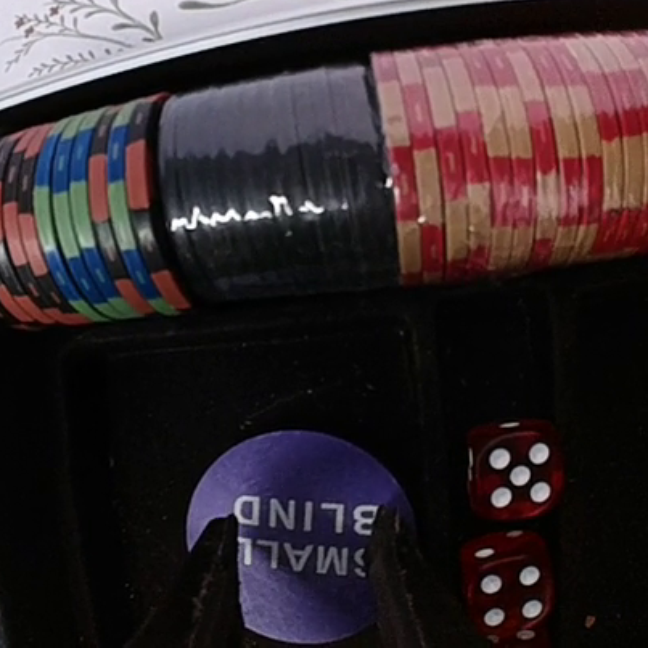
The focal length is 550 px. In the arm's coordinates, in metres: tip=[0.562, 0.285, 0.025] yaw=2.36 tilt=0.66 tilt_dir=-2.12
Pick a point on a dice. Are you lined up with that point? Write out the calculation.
Dice: pixel (516, 478)
Going straight down, the gripper lands at: (308, 533)
Offset right in the picture ≈ 0.038 m
Offset up in the picture ≈ 0.012 m
Picture right, in the arm's axes = (cos(yaw), sin(yaw)) = (cos(2.36), sin(2.36)) = (-0.710, 0.704)
Picture up, in the arm's axes = (-sin(yaw), cos(yaw)) = (-0.704, -0.710)
Move = offset right · picture right + offset up · picture up = 0.038 · (-0.710, 0.704) + 0.012 · (-0.704, -0.710) = (-0.035, 0.018) m
Target = tip + move = (0.562, 0.285) + (-0.035, 0.018) = (0.527, 0.303) m
Length of the move = √((-0.035)² + 0.018²) = 0.039 m
Lined up (within 0.02 m)? 0.039 ≥ 0.02, so no
